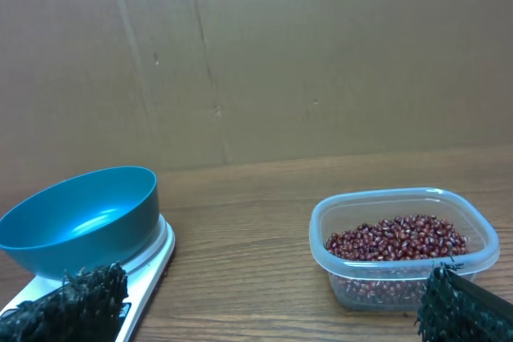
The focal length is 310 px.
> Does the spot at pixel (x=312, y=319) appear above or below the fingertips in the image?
below
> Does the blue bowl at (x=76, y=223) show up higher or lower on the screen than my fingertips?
higher
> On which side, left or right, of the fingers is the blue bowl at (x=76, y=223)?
left
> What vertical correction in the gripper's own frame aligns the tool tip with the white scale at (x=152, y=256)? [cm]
17.4 cm down
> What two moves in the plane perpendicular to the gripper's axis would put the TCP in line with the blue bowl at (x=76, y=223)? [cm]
27.0 cm left / 16.4 cm down
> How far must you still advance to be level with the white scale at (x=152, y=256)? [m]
around 0.216 m
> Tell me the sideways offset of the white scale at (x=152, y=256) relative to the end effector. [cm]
15.0 cm left
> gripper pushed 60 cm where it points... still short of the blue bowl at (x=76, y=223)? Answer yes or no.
no
